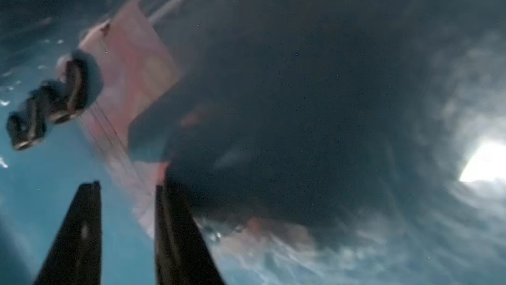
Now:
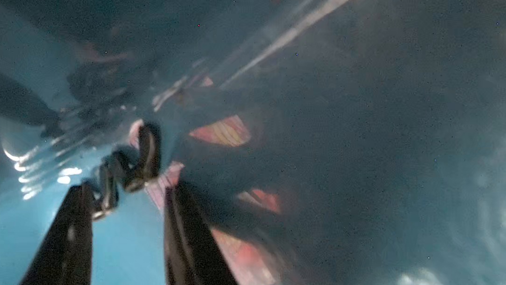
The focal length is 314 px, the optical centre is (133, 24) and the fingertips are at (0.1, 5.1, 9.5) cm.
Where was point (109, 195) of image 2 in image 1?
[35, 126]
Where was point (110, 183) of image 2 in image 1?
[37, 115]
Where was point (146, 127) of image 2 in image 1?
[72, 62]
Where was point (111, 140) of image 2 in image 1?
[38, 74]
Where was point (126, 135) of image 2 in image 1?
[53, 70]
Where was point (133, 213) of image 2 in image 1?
[61, 144]
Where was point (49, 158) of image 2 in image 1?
out of view
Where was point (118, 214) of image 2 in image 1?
[44, 144]
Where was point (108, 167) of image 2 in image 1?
[35, 101]
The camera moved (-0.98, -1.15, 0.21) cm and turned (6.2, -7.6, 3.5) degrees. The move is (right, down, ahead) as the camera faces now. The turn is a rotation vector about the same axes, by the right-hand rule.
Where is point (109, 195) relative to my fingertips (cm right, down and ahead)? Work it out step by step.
Same point in image 1: (35, 126)
Lens distortion: small, but non-square pixels can throw off triangulation
Depth by eye ≈ 11.2 cm
Right of the camera ≈ -0.9 cm
Down from the camera ≈ 5.7 cm
Offset = (right, down, depth) - fingertips = (-0.9, 5.7, 11.2) - (0.1, 5.1, 9.5) = (-1.0, 0.6, 1.7) cm
Between the fingers? maybe
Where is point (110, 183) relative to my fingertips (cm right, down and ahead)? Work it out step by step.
Same point in image 1: (37, 115)
Lens distortion: small, but non-square pixels can throw off triangulation
Depth by eye ≈ 11.1 cm
Right of the camera ≈ -0.8 cm
Down from the camera ≈ 5.3 cm
Offset = (right, down, depth) - fingertips = (-0.8, 5.3, 11.1) - (0.1, 5.1, 9.5) = (-0.9, 0.2, 1.6) cm
Between the fingers? maybe
